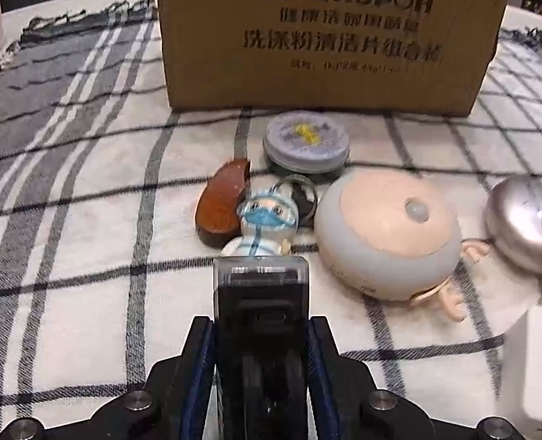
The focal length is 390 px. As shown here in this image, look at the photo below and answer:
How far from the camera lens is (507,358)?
14.3 centimetres

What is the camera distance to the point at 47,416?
4.83 inches

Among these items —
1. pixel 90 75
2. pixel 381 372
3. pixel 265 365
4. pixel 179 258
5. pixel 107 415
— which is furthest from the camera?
pixel 90 75

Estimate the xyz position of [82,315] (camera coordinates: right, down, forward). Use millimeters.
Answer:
(-84, 42, 155)

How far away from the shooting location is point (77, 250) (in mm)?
180

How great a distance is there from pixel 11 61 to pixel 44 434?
44.8cm

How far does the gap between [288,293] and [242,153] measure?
147mm

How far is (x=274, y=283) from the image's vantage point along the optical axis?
0.101 meters

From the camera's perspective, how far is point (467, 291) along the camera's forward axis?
6.76 inches

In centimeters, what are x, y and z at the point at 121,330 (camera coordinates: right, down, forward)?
(-6.3, 4.7, 15.2)

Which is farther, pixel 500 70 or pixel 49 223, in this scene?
pixel 500 70

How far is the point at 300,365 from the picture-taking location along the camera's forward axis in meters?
0.098

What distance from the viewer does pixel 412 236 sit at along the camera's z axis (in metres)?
0.154

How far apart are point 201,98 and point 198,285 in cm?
13.9

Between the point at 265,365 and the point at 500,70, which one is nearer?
the point at 265,365

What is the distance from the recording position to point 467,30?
0.214m

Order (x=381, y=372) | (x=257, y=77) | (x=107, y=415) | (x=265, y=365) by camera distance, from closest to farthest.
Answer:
(x=107, y=415) → (x=265, y=365) → (x=381, y=372) → (x=257, y=77)

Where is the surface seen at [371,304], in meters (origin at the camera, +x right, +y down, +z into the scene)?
(0.045, 0.037, 0.167)

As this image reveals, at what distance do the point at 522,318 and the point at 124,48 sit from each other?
39.2 centimetres

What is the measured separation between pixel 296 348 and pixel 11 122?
11.56 inches

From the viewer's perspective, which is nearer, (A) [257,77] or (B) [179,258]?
(B) [179,258]

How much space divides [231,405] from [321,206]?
102mm

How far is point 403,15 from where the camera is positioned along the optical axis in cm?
20.9
